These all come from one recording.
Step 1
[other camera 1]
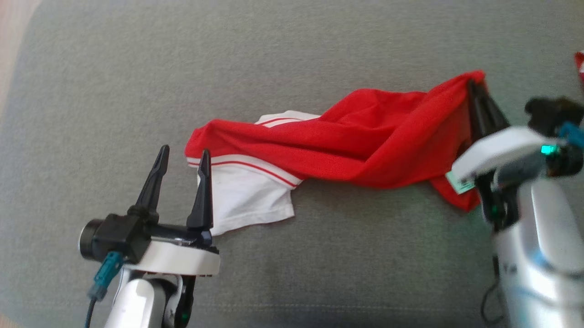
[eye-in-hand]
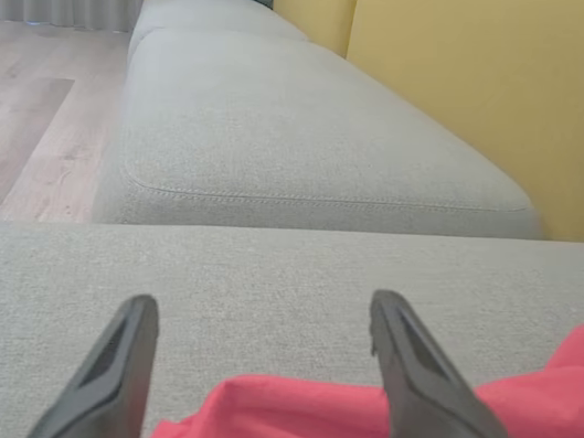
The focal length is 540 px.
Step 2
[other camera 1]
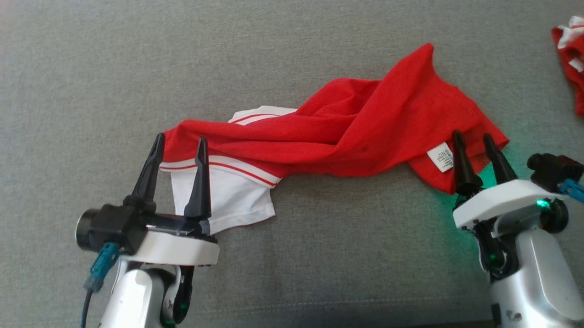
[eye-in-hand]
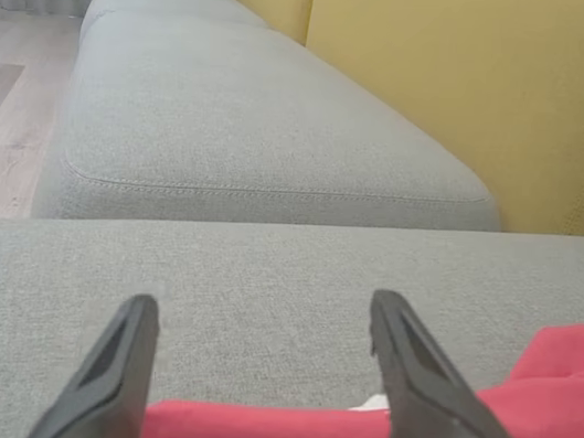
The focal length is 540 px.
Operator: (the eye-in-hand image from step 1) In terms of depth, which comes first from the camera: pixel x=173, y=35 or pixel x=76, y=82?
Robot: Looks like pixel x=173, y=35.
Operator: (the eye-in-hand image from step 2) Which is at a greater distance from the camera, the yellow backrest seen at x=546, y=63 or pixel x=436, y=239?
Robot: The yellow backrest seen at x=546, y=63 is further away.
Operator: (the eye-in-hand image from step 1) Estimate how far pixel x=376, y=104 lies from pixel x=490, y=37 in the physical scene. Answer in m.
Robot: approx 0.211 m
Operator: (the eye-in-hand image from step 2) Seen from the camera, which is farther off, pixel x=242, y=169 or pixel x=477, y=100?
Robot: Looks like pixel x=477, y=100.
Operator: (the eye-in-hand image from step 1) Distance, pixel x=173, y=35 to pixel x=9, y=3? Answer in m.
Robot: Close to 2.563 m.
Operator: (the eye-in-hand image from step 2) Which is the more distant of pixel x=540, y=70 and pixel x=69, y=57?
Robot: Pixel x=69, y=57 is deeper.
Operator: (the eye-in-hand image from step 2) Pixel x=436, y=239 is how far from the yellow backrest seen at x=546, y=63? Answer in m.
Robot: Roughly 0.388 m.
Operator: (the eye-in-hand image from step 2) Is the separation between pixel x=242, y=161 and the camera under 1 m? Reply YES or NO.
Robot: YES.
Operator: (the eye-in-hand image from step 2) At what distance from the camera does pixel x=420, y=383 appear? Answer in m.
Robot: 0.081 m, roughly.
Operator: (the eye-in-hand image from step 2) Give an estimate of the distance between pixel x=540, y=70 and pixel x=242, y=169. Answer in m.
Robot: Around 0.411 m.
